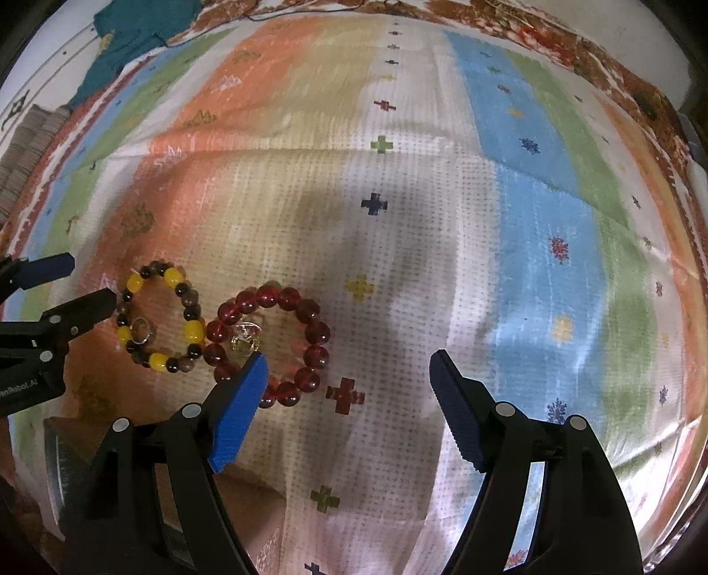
1. I need the actual distance from the cloth seen at (442,221) to pixel (234,226), not the on-screen one. (Unit: cm)
13.4
2. Tell me the distance from the viewpoint to the cloth seen at (442,221). (Unit: cm)
16.0
3. How far is pixel (289,448) from pixel (450,394), in cm?
8.9
